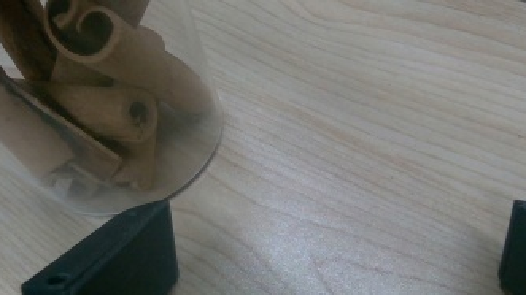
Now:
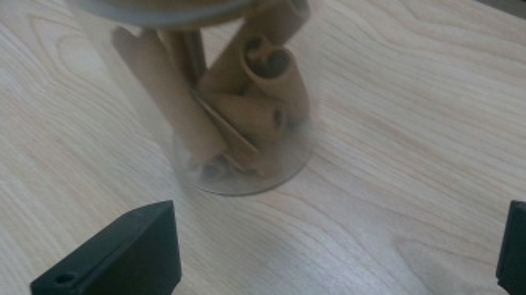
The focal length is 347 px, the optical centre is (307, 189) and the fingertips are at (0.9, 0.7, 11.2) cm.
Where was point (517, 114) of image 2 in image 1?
[465, 93]
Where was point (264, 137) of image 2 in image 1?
[127, 138]
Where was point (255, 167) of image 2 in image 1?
[125, 178]
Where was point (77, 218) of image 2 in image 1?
out of view
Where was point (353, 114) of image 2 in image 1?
[268, 104]
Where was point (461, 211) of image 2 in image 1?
[398, 217]
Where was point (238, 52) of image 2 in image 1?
[43, 21]
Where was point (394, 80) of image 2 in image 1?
[320, 60]
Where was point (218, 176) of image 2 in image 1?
[90, 193]
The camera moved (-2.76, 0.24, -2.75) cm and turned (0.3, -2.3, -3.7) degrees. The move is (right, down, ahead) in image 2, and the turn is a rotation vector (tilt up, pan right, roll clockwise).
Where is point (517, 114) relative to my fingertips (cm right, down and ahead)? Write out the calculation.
Same point in image 1: (465, 93)
Lens distortion: small
Without the rotation = (465, 93) rotated by (-0.3, 2.3, 3.7) degrees = (488, 104)
Shift in x = 488 - 517 = -29 px
Pixels from centre = 488 - 307 = 181 px
Depth = (focal length * move right - pixels from centre * move ahead) / shift = (347 * (-2.76) - 181 * (-2.75)) / (-29) = (-957.72 - (-497.75)) / (-29) = -459.97 / (-29) = 15.9 cm
Right of the camera = (x - centre x) * depth / focal length = (517 - 307) * 15.9 / 347 = 9.6 cm
Down from the camera = (y - centre y) * depth / focal length = (114 - 189) * 15.9 / 347 = -3.4 cm
Offset = (right, down, depth) - fingertips = (9.6, -3.4, 15.9) - (0.9, 0.7, 11.2) = (8.7, -4.1, 4.7) cm
Is that point where the fingertips would close? no
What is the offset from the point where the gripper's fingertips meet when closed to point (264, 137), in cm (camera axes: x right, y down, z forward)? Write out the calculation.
Same point in image 1: (127, 138)
Lens distortion: small
Without the rotation = (127, 138) rotated by (-0.3, 2.3, 3.7) degrees = (148, 130)
Shift in x = 148 - 264 = -116 px
Pixels from centre = 148 - 307 = -159 px
Depth = (focal length * move right - pixels from centre * move ahead) / shift = (347 * (-2.76) - (-159) * (-2.75)) / (-116) = (-957.72 - 437.25) / (-116) = -1394.97 / (-116) = 12.0 cm
Right of the camera = (x - centre x) * depth / focal length = (264 - 307) * 12.0 / 347 = -1.5 cm
Down from the camera = (y - centre y) * depth / focal length = (137 - 189) * 12.0 / 347 = -1.8 cm
Offset = (right, down, depth) - fingertips = (-1.5, -1.8, 12.0) - (0.9, 0.7, 11.2) = (-2.4, -2.5, 0.8) cm
Is that point where the fingertips would close? no
